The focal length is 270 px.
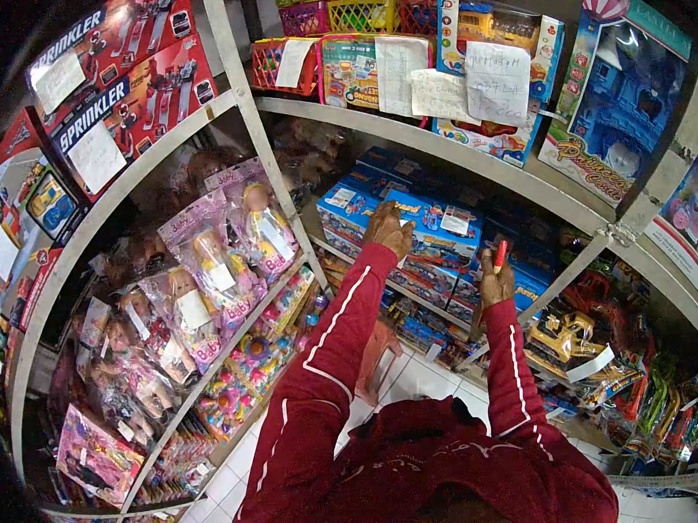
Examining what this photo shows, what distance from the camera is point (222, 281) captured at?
0.74 meters

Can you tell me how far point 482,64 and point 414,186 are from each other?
1.668 feet

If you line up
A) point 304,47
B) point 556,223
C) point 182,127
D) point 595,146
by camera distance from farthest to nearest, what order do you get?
1. point 556,223
2. point 182,127
3. point 304,47
4. point 595,146

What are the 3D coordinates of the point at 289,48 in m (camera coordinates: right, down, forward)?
(-0.113, -0.369, 0.348)

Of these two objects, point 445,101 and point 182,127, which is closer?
point 445,101

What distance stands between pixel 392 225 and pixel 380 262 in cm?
7.3

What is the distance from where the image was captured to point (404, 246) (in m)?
0.43

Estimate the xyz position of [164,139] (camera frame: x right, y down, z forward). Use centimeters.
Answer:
(-32.7, -21.3, 35.1)

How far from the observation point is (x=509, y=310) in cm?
36.3

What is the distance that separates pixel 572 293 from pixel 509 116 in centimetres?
59.7

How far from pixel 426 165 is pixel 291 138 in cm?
64.0

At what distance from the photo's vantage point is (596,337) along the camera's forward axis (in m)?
0.47

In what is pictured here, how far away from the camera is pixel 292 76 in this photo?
35.7 cm

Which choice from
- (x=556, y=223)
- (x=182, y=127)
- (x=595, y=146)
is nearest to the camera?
(x=595, y=146)

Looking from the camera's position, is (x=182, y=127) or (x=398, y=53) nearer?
(x=398, y=53)

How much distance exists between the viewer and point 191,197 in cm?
91.7

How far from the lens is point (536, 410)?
0.922ft

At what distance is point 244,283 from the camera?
2.543 ft

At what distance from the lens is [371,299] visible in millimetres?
389

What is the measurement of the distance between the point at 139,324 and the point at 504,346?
939 millimetres

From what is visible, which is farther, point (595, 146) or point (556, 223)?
point (556, 223)

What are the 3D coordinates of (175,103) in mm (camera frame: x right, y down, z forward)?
(-305, -271, 328)

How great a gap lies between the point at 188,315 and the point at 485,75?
0.87 m
